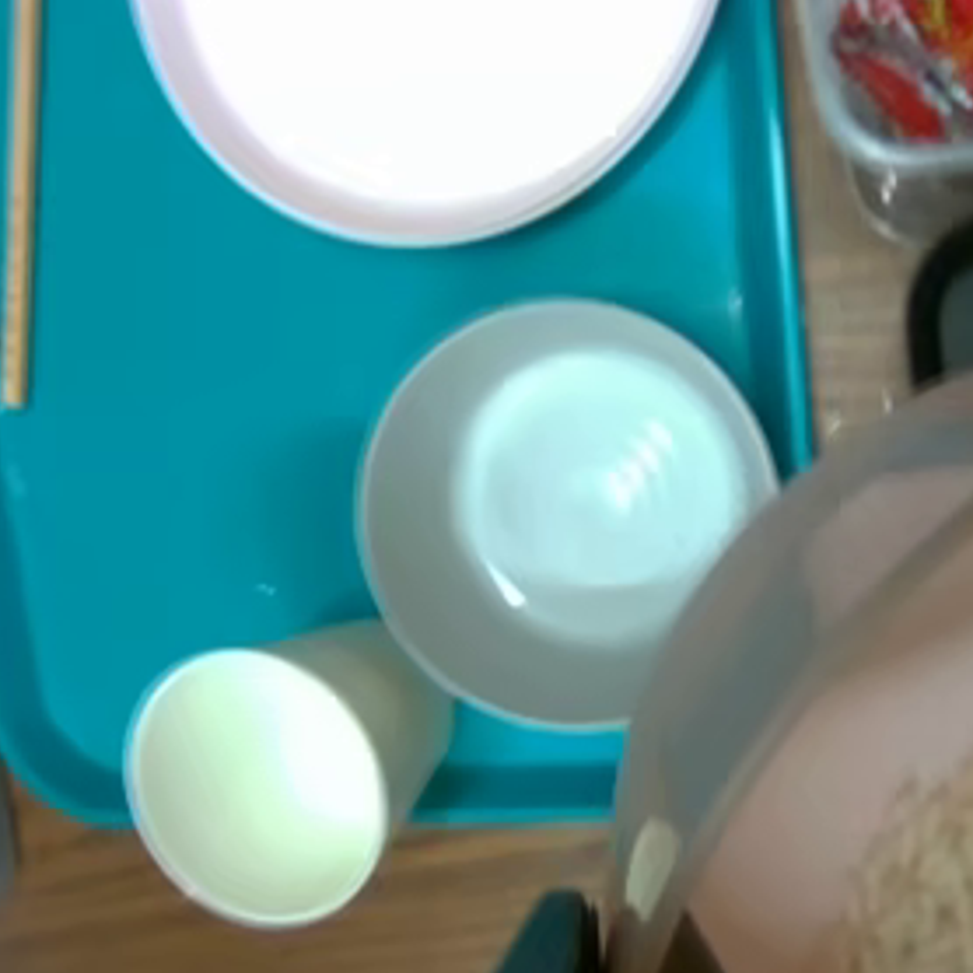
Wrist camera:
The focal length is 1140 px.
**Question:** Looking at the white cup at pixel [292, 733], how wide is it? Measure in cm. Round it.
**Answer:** 9 cm

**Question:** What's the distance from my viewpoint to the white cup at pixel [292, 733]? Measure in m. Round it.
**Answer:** 0.31 m

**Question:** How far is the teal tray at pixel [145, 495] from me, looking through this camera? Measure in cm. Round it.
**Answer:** 40 cm

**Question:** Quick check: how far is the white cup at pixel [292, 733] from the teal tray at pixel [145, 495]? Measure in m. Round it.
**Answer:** 0.13 m

